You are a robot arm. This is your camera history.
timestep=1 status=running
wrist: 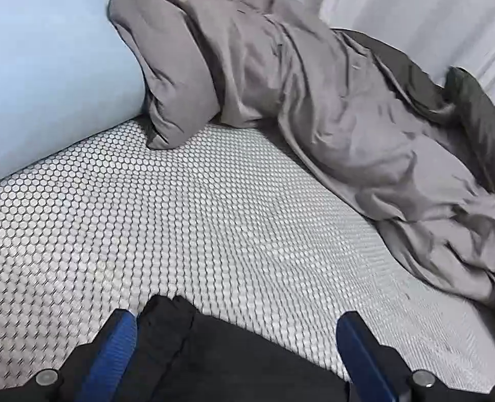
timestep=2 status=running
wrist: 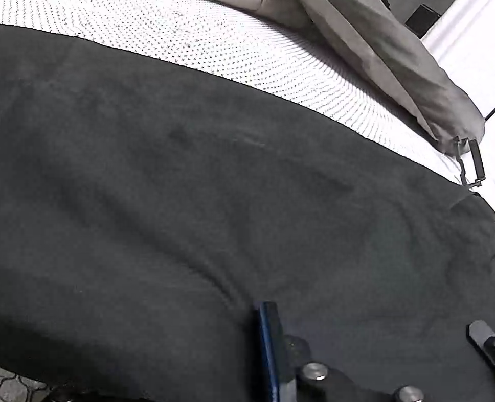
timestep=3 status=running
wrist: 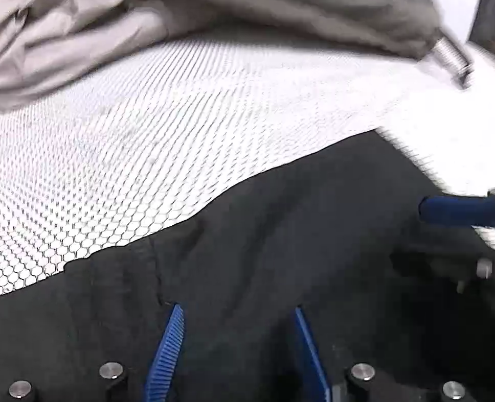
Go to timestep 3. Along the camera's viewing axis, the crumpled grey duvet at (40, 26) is 361 millimeters out.
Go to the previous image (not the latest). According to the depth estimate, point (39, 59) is 169 millimeters from the camera.
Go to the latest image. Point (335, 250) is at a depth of 185 millimeters.
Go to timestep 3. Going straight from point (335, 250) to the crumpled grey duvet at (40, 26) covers 516 millimeters.
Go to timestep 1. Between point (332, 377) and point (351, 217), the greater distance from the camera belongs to point (351, 217).
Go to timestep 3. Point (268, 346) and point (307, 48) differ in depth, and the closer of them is point (268, 346).
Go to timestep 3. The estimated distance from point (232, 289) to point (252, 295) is 11 millimeters.
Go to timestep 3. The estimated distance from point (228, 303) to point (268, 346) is 31 millimeters.
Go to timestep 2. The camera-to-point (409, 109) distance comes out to 542 millimeters.
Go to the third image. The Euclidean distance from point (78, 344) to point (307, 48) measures 529 millimeters.
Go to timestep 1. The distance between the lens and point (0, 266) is 194 millimeters.
